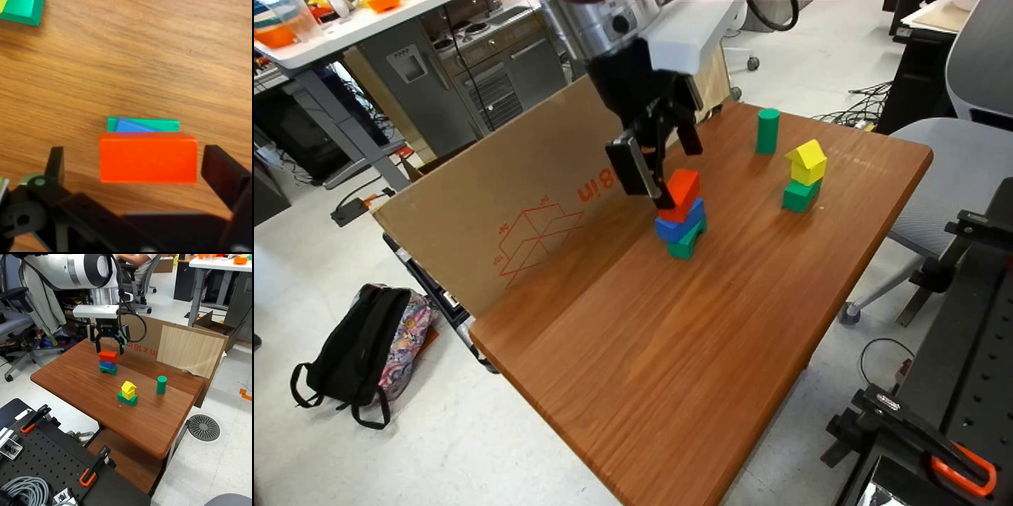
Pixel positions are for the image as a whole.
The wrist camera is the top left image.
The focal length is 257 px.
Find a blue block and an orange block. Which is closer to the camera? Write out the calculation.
Blue block: pixel (129, 126), depth ≈ 20.8 cm
Orange block: pixel (148, 159), depth ≈ 15.6 cm
Compare the depths: 15.6 < 20.8
Answer: orange block
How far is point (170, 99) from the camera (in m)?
0.246
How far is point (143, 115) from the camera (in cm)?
25.0
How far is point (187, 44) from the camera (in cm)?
23.8
